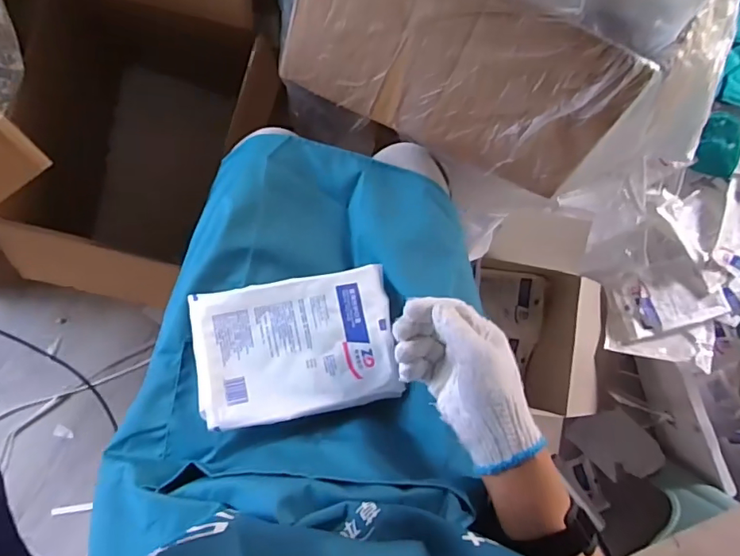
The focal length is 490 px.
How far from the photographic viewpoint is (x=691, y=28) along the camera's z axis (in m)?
0.535

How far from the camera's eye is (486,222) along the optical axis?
0.989 meters

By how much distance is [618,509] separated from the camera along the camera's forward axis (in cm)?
103.2

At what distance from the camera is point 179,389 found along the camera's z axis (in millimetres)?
465

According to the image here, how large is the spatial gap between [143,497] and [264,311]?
7.25 inches

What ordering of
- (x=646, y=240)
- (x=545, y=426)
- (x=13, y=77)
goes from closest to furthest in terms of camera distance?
1. (x=13, y=77)
2. (x=545, y=426)
3. (x=646, y=240)

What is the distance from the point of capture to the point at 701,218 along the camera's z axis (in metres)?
1.007

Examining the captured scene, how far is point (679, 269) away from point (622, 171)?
9.01 inches

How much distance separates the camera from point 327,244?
0.535 meters

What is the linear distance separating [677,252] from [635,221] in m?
0.111

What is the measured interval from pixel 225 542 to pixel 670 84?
24.54 inches

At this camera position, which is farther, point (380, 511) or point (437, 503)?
point (437, 503)

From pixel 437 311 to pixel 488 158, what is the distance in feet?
0.933

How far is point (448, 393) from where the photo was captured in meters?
0.455

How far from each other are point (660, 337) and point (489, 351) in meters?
0.739

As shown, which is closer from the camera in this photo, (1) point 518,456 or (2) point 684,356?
(1) point 518,456

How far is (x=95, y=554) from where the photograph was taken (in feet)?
1.278

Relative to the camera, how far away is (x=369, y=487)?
15.52 inches

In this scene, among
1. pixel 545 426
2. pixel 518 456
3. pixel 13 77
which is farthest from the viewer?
pixel 545 426

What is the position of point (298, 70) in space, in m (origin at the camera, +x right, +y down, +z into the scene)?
(-0.089, -0.259, 0.613)

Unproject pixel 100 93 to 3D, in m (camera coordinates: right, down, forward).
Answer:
(-0.481, -0.329, 0.878)

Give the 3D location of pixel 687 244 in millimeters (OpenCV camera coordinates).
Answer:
(631, -67, 976)

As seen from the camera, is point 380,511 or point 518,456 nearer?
point 380,511
